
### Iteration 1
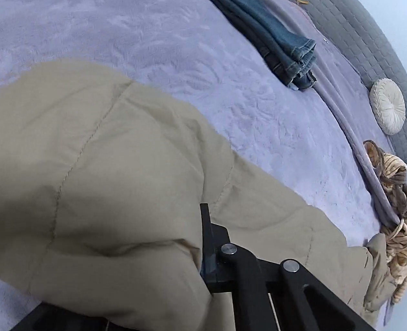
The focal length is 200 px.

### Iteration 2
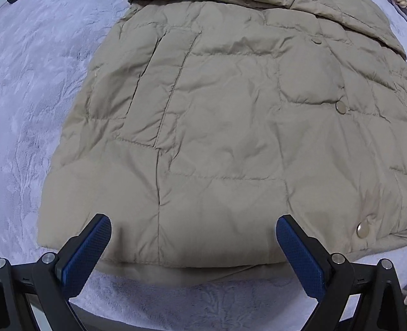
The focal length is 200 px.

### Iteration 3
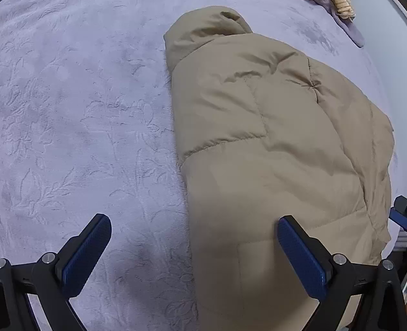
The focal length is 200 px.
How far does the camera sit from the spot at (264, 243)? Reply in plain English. In this image, the depth of the spot at (264, 243) is roughly 12.8 cm.
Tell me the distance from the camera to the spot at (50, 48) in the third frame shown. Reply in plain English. The spot at (50, 48) in the third frame shown lies at roughly 21.2 cm from the camera.
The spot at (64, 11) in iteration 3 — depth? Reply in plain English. Looking through the camera, the spot at (64, 11) in iteration 3 is about 22.2 cm away.
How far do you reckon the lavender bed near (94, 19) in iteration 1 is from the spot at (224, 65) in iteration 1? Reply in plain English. In the real scene, the lavender bed near (94, 19) in iteration 1 and the spot at (224, 65) in iteration 1 are separated by 12.1 cm, point to point.
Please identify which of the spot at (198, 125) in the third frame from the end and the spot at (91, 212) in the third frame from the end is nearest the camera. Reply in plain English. Of the spot at (198, 125) in the third frame from the end and the spot at (91, 212) in the third frame from the end, the camera is closer to the spot at (91, 212) in the third frame from the end.
